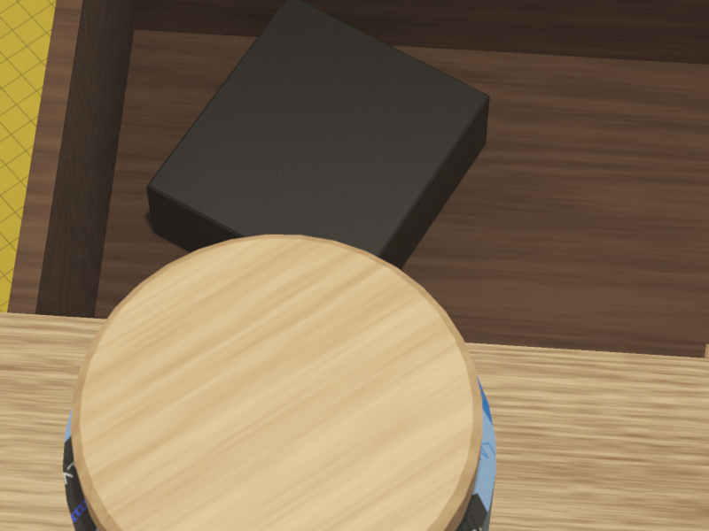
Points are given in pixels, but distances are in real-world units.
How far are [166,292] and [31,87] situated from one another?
0.560m

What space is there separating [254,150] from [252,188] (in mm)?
14

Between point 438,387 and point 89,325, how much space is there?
0.639ft

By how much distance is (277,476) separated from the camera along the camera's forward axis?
1.528ft

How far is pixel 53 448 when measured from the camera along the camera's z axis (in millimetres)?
632

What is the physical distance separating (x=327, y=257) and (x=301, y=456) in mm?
44

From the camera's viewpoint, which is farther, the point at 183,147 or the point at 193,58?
the point at 193,58

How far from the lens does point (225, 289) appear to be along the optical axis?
484 mm

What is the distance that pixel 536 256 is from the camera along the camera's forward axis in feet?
2.680

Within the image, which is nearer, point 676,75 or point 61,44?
point 61,44

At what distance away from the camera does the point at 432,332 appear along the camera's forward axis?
480 millimetres

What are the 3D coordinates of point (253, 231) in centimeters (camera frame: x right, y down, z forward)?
(-3.2, -1.1, 78.4)

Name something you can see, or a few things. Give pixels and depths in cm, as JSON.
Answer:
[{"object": "box", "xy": [321, 143], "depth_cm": 79.9}]

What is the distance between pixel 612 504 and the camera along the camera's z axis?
62.4 centimetres

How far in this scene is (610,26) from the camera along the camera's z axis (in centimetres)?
83.6

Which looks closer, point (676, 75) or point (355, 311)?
point (355, 311)

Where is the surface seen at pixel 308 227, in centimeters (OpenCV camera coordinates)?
(-1.5, -1.2, 78.5)

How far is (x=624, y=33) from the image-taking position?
83.9 centimetres
